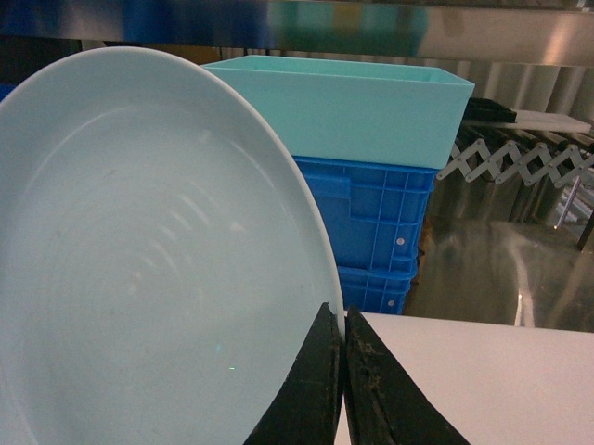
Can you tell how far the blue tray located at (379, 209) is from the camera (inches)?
19.5
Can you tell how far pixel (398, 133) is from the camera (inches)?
17.3
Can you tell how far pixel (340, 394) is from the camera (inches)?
3.6
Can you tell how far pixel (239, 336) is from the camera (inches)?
4.7
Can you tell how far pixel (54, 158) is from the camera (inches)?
5.7
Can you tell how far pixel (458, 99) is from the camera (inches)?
16.2
